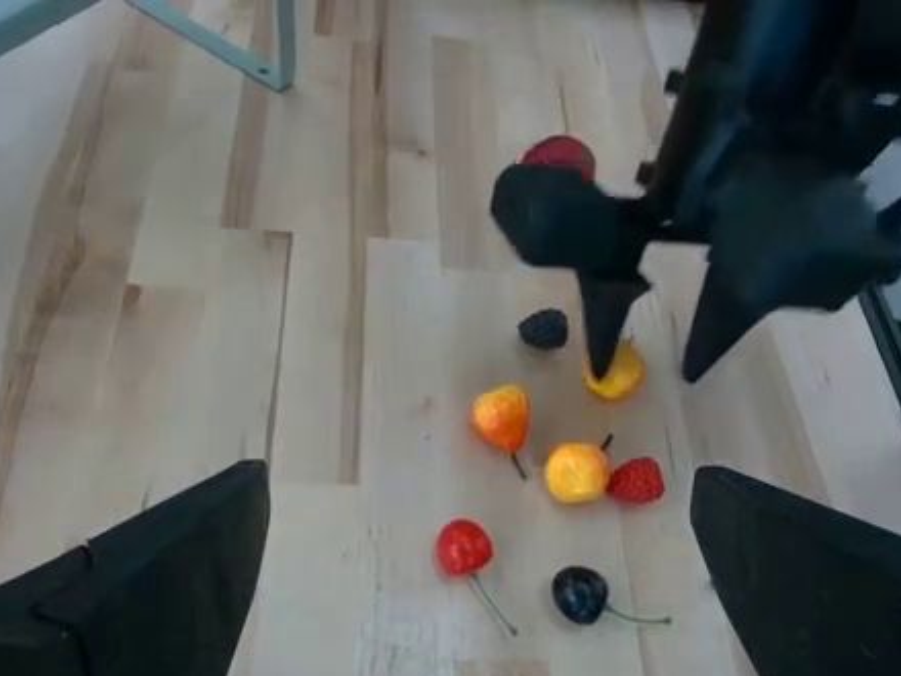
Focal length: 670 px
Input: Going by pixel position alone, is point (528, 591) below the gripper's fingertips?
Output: Yes
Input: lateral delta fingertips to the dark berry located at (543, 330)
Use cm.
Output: Right 5.4 centimetres
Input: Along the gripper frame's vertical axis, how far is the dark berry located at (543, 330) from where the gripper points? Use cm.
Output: Down 4.6 centimetres
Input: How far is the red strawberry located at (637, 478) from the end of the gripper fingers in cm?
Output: 23.8 centimetres
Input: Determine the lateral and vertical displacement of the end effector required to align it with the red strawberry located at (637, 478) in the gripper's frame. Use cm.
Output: Right 9.4 centimetres and down 10.3 centimetres
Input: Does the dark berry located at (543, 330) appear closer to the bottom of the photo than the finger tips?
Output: No
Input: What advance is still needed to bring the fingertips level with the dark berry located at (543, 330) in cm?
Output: 25.2 centimetres
